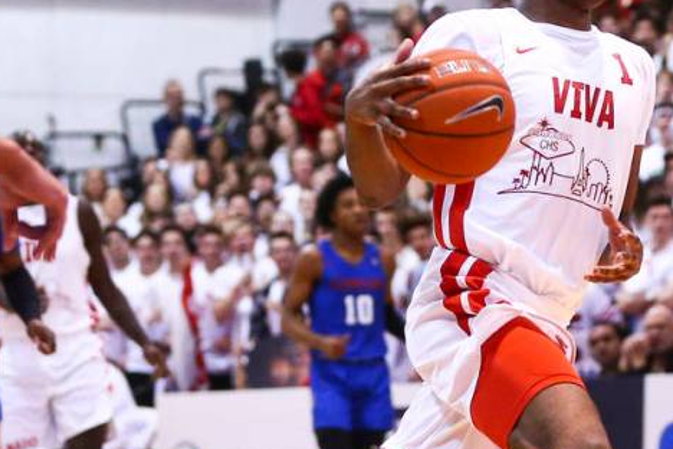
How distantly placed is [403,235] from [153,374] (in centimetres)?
247

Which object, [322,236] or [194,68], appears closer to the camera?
[322,236]

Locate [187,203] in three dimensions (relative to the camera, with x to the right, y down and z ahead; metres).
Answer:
(-1.37, -0.19, 20.74)

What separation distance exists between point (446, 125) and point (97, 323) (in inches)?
245

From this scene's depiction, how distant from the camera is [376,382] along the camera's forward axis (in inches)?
491

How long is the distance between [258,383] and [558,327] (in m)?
10.6

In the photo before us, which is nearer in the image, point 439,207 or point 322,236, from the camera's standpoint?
point 439,207

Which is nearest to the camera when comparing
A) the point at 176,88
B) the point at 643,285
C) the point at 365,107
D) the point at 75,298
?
the point at 365,107

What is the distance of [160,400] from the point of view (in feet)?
51.6

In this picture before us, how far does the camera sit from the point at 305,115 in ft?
69.8

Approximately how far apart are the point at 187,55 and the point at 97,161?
71.5 inches

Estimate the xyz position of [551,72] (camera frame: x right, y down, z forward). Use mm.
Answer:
(521, -367, 5454)

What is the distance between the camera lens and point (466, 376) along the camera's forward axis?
521cm

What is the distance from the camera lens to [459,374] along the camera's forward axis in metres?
5.21

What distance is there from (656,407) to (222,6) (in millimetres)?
13655

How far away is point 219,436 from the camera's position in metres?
15.4

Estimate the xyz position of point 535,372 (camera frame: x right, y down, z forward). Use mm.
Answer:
(452, 335, 5091)

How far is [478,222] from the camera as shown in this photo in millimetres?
5358

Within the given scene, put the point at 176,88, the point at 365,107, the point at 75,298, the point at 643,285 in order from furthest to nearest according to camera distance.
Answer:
the point at 176,88, the point at 643,285, the point at 75,298, the point at 365,107

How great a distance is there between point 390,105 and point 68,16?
814 inches

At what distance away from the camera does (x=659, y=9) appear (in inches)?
769

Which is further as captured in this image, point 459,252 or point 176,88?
point 176,88

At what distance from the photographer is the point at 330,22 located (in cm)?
2539
